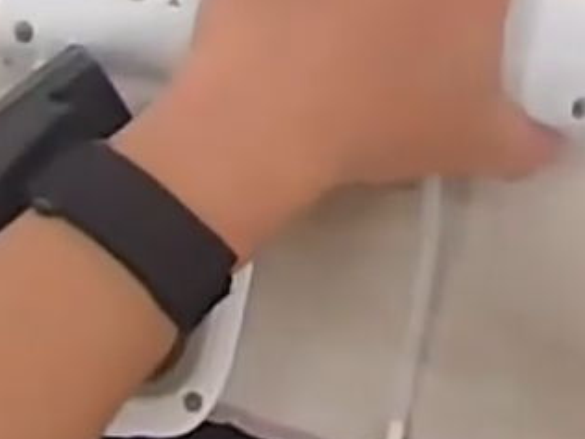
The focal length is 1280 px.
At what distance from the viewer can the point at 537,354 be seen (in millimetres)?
474

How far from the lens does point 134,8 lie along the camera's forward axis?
41.3 centimetres

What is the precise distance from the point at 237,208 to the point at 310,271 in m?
0.106

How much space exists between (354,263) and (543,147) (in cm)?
7.6

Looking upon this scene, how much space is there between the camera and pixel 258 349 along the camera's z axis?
45.9 cm

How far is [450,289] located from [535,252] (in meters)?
0.034

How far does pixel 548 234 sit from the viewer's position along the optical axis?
18.72 inches

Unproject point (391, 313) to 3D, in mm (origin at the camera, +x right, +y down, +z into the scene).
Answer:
(35, 33, 460)

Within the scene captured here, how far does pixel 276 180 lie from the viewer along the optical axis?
1.190ft

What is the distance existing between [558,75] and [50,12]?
168 millimetres

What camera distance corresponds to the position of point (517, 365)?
0.472m

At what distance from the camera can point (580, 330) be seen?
47.6cm

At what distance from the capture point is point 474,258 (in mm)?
471

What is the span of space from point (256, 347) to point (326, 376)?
27 millimetres

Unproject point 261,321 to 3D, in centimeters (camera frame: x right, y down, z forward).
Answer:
(-1.1, 3.6, 45.8)

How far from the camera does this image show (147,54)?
41.5 centimetres

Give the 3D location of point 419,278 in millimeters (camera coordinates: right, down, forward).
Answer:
(44, 21, 458)
